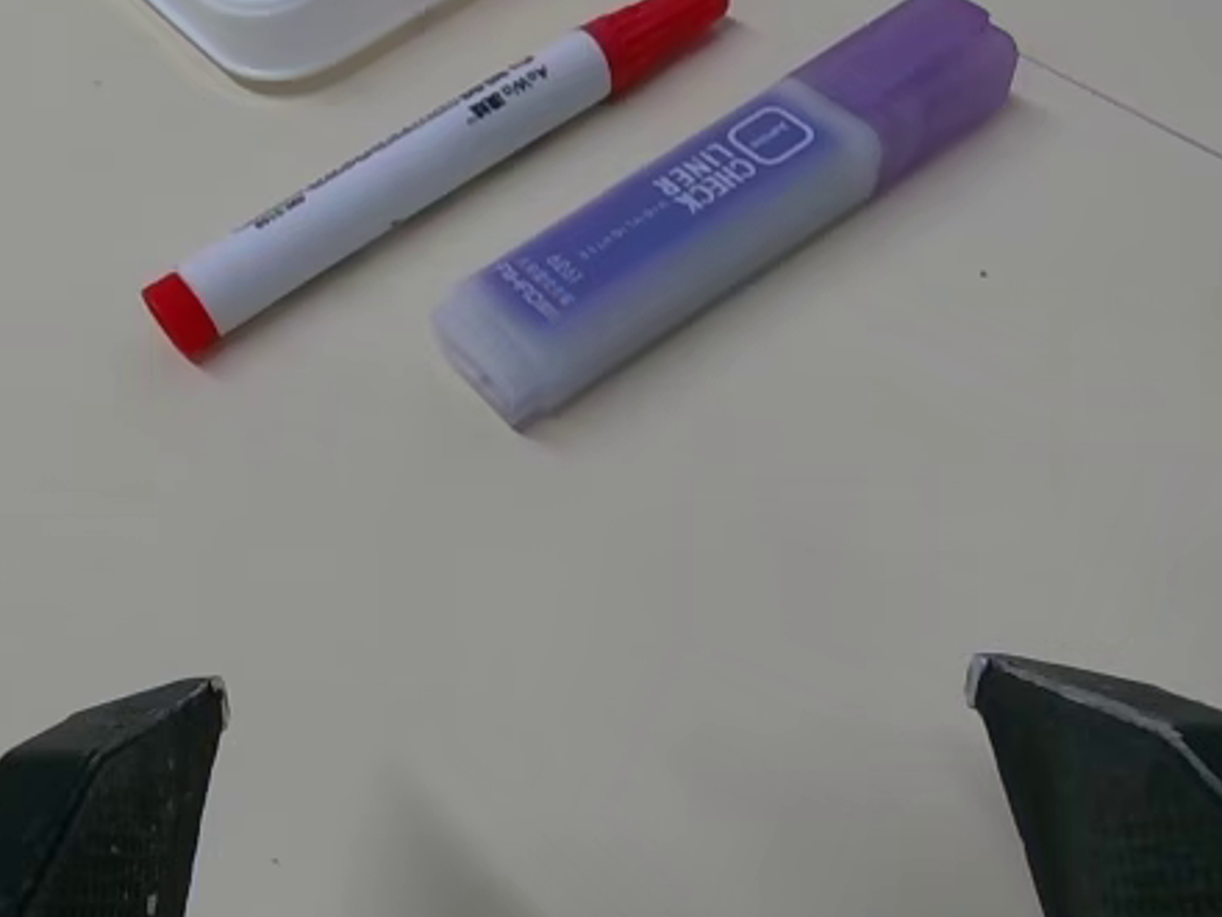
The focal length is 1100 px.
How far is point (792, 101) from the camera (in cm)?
19.2
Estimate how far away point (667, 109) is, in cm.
21.8
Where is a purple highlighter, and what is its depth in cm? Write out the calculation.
Pixel: (576, 301)
Edge pixels: (692, 141), (774, 263)
Span in the image = √((774 − 692)² + (263 − 141)²) = 147 px
Physical span ≈ 2.6 cm
Depth = focal length × physical span ÷ span in the image = 1100 × 2.6 ÷ 147 = 19.5 cm
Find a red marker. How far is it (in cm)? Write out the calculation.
Pixel: (601, 62)
Edge pixels: (421, 120), (460, 183)
Span in the image = √((460 − 421)² + (183 − 120)²) = 74 px
Physical span ≈ 1.4 cm
Depth = focal length × physical span ÷ span in the image = 1100 × 1.4 ÷ 74 = 20.8 cm
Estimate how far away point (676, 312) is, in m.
0.18
